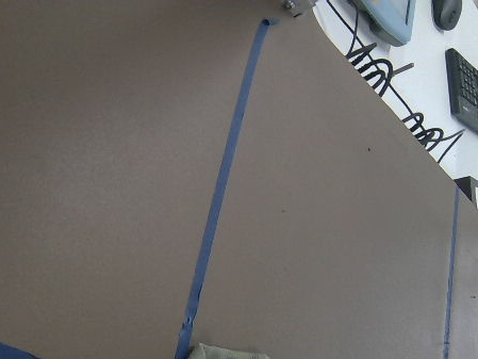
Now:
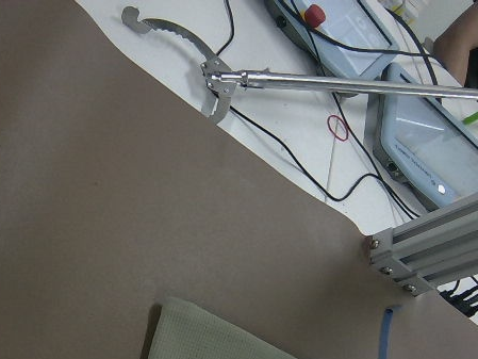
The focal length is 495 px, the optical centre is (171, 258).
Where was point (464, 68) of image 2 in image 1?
out of view
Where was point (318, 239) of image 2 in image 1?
out of view
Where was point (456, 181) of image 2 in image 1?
out of view
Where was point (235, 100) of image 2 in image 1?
out of view
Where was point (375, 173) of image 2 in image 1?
out of view
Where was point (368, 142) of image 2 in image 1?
out of view
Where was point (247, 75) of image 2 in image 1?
out of view
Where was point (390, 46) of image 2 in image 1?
out of view
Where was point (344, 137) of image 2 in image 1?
out of view
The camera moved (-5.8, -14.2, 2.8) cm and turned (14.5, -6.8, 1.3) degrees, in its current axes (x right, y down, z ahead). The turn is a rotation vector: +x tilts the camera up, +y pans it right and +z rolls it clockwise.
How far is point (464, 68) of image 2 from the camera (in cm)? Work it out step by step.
Same point in image 1: out of view, so can't triangulate
Depth by eye ≈ 124.1 cm
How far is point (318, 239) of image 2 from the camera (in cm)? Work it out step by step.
Same point in image 1: out of view, so can't triangulate
Depth by eye ≈ 41.9 cm
